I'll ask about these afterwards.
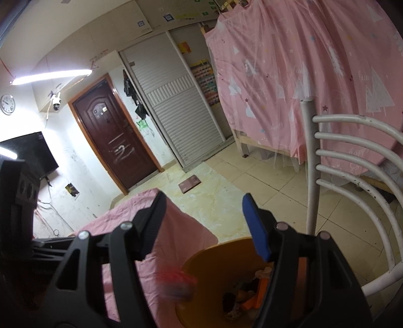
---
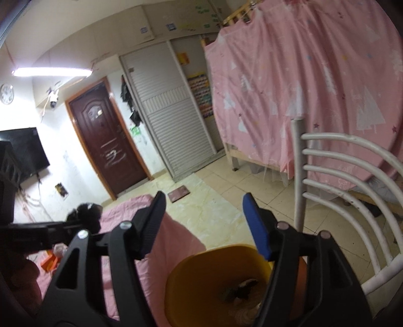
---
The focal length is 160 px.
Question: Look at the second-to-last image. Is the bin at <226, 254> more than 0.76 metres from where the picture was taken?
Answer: No

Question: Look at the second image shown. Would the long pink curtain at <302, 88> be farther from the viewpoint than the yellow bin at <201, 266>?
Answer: Yes

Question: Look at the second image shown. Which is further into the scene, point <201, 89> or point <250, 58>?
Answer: Of the pair point <201, 89> and point <250, 58>, the one farther out is point <201, 89>.

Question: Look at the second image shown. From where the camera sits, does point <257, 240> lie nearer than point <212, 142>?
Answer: Yes

